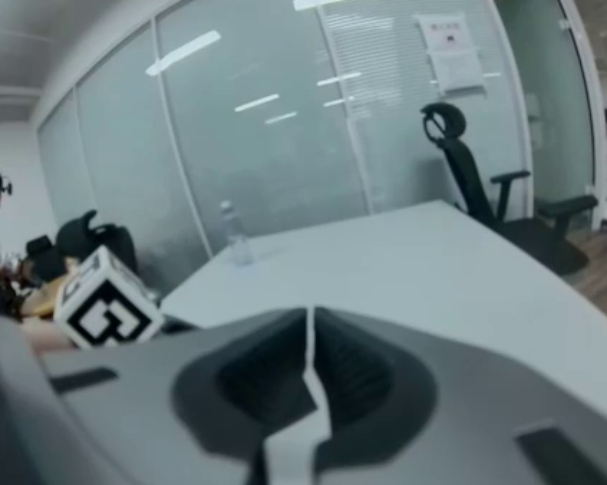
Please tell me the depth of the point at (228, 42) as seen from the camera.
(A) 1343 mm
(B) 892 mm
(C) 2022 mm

B

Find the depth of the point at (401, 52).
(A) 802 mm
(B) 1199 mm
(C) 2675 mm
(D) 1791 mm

A

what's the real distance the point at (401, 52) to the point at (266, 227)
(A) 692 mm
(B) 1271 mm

B

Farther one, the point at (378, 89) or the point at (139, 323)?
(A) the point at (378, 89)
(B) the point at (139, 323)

A

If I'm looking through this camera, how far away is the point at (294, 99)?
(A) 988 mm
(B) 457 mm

A

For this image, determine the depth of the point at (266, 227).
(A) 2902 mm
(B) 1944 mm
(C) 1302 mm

C

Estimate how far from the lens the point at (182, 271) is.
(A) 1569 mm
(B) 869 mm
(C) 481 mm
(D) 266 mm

A

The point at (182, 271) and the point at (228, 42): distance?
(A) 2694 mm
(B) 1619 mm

B

